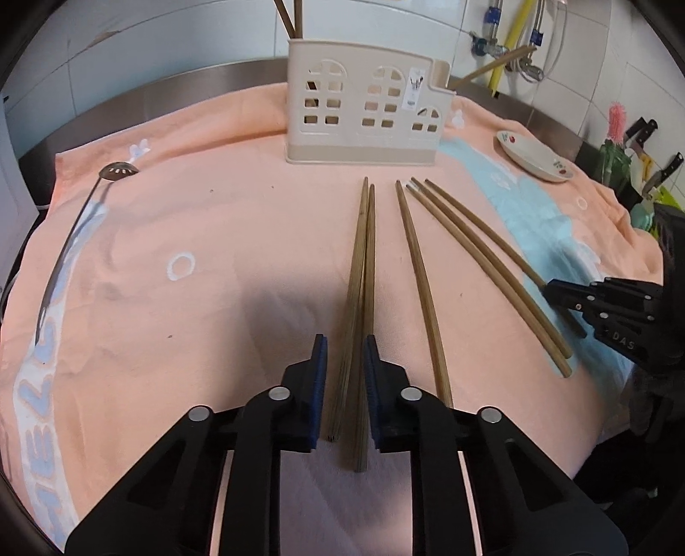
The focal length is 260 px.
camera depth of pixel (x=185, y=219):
200 mm
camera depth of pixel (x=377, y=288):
177 mm
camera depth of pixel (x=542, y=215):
283 mm
